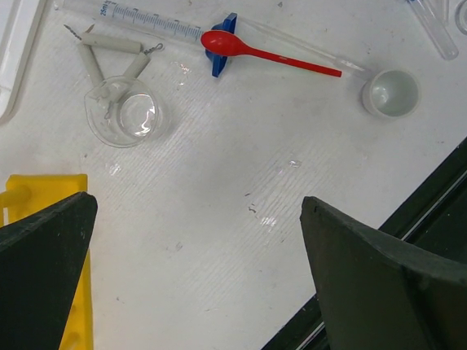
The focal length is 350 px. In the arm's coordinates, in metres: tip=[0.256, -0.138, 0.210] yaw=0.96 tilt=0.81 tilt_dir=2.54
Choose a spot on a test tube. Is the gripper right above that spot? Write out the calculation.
Test tube: pixel (417, 1)
Where the gripper would land: (207, 163)
Offset right in the picture ≈ 0.199 m
Offset up in the picture ≈ 0.158 m
Picture right, in the arm's axes = (cos(yaw), sin(yaw)) = (cos(0.96), sin(0.96)) = (0.574, 0.819)
Picture up, in the arm's axes = (-sin(yaw), cos(yaw)) = (-0.819, 0.574)
Move = offset right * picture right + offset up * picture up = 0.199 * (0.574, 0.819) + 0.158 * (-0.819, 0.574) = (-0.015, 0.254) m
Target = tip + move = (0.256, -0.138) + (-0.015, 0.254) = (0.241, 0.116) m
Length of the move = sqrt((-0.015)^2 + 0.254^2) = 0.254 m
Lined up (within 0.02 m)? 0.254 >= 0.02, so no
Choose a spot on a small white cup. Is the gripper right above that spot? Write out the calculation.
Small white cup: pixel (391, 96)
Where the gripper would land: (207, 163)
Offset right in the picture ≈ 0.177 m
Offset up in the picture ≈ 0.068 m
Picture right, in the arm's axes = (cos(yaw), sin(yaw)) = (cos(0.96), sin(0.96)) = (0.574, 0.819)
Picture up, in the arm's axes = (-sin(yaw), cos(yaw)) = (-0.819, 0.574)
Move = offset right * picture right + offset up * picture up = 0.177 * (0.574, 0.819) + 0.068 * (-0.819, 0.574) = (0.046, 0.184) m
Target = tip + move = (0.256, -0.138) + (0.046, 0.184) = (0.302, 0.046) m
Length of the move = sqrt(0.046^2 + 0.184^2) = 0.190 m
Lined up (within 0.02 m)? 0.190 >= 0.02, so no
